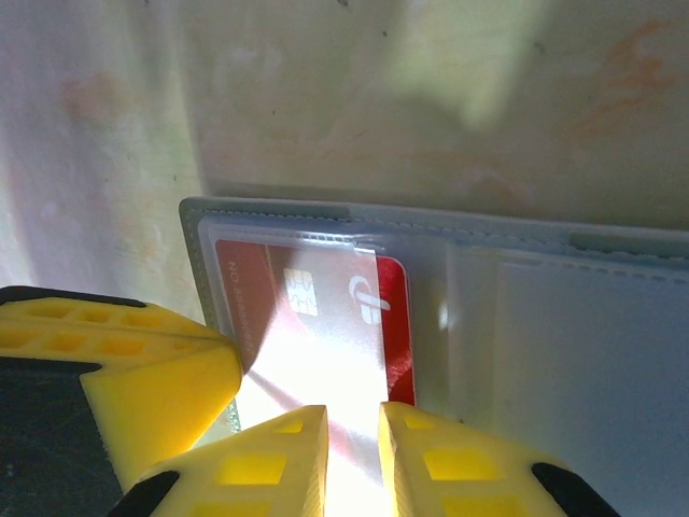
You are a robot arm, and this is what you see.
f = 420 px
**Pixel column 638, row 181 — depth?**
Around 0.058 metres.

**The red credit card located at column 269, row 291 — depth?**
Around 0.104 metres.

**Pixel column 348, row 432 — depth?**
Around 0.106 metres.

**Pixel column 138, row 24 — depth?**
Around 0.116 metres.

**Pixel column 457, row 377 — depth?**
Around 0.082 metres.

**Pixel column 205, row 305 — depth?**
Around 0.129 metres.

